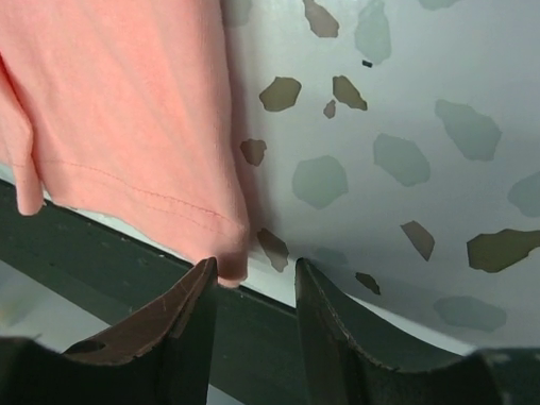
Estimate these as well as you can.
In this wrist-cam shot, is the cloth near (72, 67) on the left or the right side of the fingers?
That's left.
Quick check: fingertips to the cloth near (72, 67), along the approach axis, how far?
Still 4.5cm.
